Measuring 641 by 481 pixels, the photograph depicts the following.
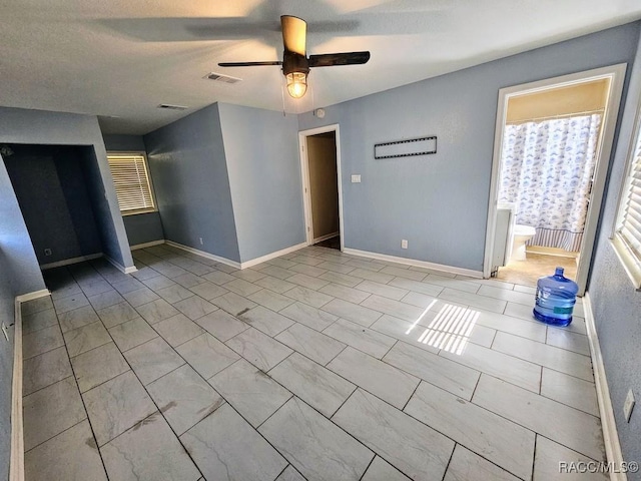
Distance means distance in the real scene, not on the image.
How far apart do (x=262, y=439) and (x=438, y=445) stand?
0.91m

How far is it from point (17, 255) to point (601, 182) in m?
6.42

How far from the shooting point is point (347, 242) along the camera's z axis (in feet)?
14.3

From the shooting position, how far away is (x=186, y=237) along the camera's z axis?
16.8 ft

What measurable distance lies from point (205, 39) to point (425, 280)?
3.15m

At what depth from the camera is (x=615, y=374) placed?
1.37m

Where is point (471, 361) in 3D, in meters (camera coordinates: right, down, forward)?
(1.08, 0.86, 1.84)

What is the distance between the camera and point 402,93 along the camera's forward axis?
3236 millimetres

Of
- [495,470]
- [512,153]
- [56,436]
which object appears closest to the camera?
[495,470]

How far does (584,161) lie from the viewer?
10.8 feet

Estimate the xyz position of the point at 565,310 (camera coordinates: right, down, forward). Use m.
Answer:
(2.07, 0.59, 2.18)

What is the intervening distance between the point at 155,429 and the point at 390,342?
64.6 inches

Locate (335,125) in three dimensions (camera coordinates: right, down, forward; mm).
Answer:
(223, -1761, 3961)

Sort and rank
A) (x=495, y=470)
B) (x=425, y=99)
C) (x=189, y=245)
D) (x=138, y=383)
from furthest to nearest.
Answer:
(x=189, y=245) → (x=425, y=99) → (x=138, y=383) → (x=495, y=470)

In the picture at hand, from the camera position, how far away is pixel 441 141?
121 inches

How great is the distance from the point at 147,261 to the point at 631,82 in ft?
20.8

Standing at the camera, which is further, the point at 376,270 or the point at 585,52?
the point at 376,270

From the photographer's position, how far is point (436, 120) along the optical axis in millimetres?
3072

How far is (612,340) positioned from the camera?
4.97 ft

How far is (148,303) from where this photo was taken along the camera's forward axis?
119 inches

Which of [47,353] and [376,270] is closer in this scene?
[47,353]

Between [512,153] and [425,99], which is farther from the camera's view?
[512,153]

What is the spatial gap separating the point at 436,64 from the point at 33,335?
4.78 meters
